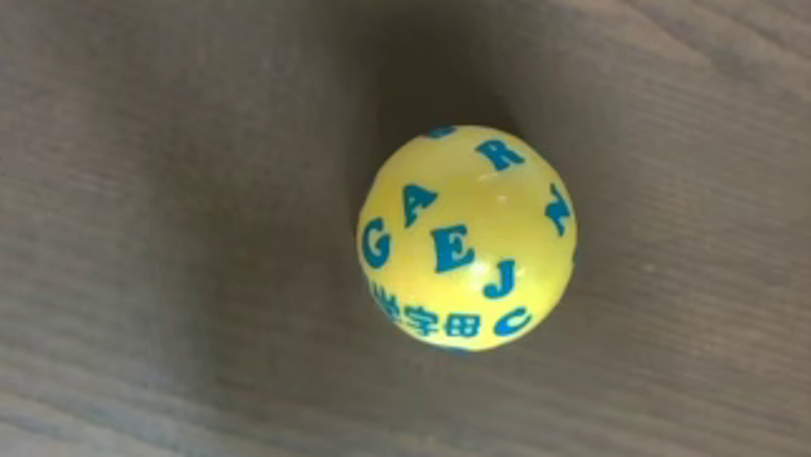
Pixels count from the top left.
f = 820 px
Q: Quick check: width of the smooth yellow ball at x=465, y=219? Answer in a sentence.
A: Width-wise, the smooth yellow ball at x=465, y=219 comes in at 6.0 cm.
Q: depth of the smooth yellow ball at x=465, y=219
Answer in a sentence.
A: Seen from the camera, the smooth yellow ball at x=465, y=219 lies at a depth of 21.6 cm.
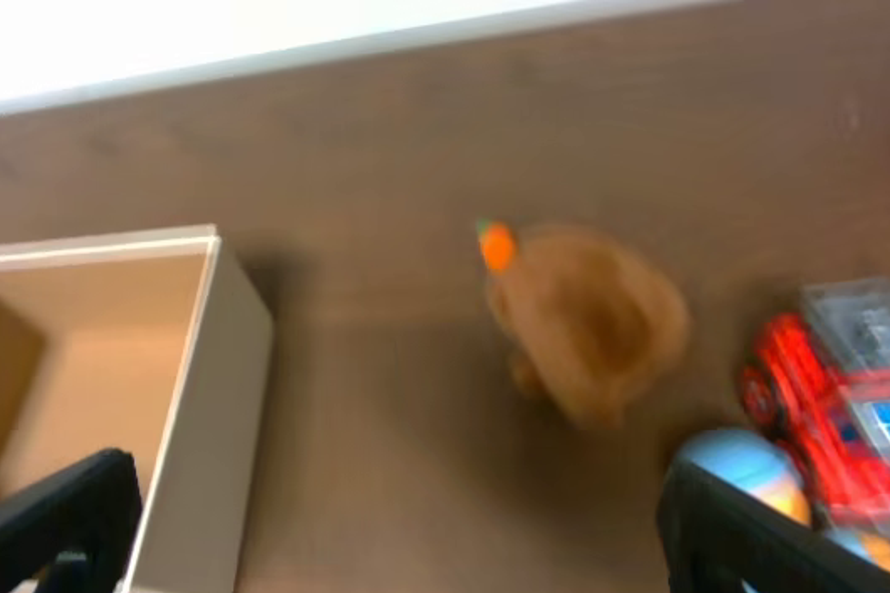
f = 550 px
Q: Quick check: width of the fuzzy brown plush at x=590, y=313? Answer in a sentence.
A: Width-wise, the fuzzy brown plush at x=590, y=313 comes in at 9.9 cm.
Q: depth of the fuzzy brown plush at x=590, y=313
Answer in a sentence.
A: Seen from the camera, the fuzzy brown plush at x=590, y=313 lies at a depth of 27.5 cm.
